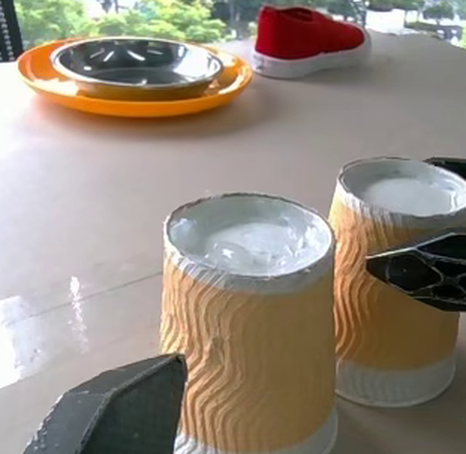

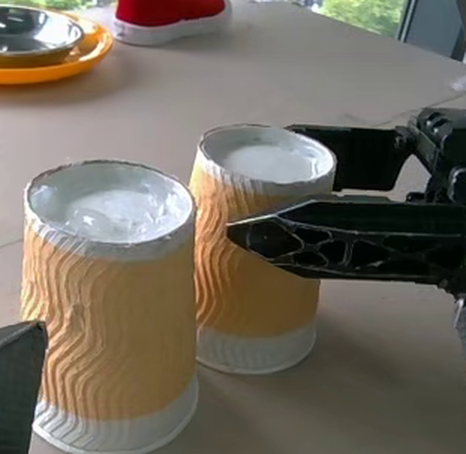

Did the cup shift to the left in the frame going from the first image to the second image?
yes

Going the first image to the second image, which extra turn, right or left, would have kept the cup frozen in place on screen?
left

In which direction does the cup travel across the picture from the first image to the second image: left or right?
left

